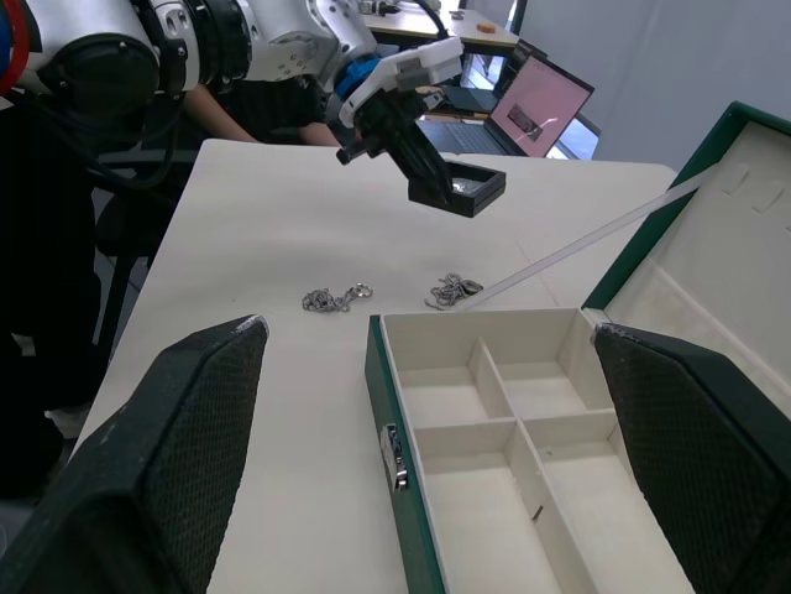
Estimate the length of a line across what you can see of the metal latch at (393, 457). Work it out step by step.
Actual span ≈ 3.5 cm
Opposite edges: (385, 425), (402, 491)
Span in the image = √((402 - 385)² + (491 - 425)²) = 68 px
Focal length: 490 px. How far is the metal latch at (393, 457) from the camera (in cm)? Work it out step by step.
Distance from the camera = focal length · actual span / span in the image = 490 · 3.5 / 68 = 25.2 cm
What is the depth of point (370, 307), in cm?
42.7
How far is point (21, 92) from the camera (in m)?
0.279
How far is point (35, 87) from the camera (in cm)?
27.7
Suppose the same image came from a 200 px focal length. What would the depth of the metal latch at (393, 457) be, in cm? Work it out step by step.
Distance from the camera = focal length · actual span / span in the image = 200 · 3.5 / 68 = 10.3 cm
